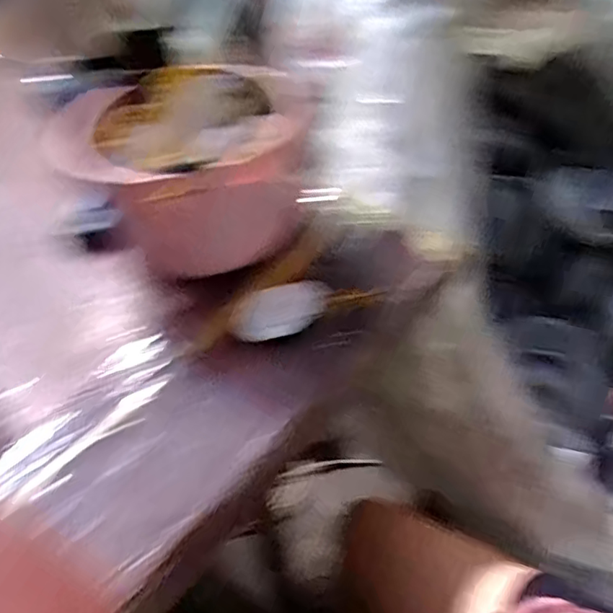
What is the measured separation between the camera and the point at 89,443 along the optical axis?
0.456 meters

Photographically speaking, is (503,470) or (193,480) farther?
(503,470)

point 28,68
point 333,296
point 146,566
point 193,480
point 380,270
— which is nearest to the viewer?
point 146,566

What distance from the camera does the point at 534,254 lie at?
0.756 meters

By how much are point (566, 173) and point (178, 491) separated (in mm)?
652

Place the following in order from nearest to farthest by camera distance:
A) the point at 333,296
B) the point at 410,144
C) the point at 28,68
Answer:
the point at 333,296
the point at 410,144
the point at 28,68

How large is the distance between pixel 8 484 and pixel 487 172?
64.8 centimetres

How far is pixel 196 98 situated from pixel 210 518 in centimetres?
35.9

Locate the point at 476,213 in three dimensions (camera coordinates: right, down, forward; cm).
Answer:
(22.0, -12.0, 74.5)

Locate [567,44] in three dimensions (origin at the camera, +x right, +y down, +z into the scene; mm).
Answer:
(382, -384, 840)

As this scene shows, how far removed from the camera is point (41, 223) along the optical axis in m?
0.624

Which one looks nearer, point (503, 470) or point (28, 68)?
point (503, 470)

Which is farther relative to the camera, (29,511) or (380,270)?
(380,270)

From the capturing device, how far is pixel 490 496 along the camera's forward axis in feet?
2.071

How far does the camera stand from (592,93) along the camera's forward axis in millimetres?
796

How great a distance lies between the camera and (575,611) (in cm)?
41.4

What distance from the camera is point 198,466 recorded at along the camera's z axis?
451 millimetres

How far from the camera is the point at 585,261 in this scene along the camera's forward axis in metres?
0.747

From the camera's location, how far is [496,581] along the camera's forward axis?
0.522 meters

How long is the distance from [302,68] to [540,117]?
74.9 cm

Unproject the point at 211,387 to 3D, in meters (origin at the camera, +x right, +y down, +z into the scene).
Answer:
(-0.084, 0.071, 0.509)

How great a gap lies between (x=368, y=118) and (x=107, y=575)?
564mm

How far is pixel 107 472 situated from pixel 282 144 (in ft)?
1.057
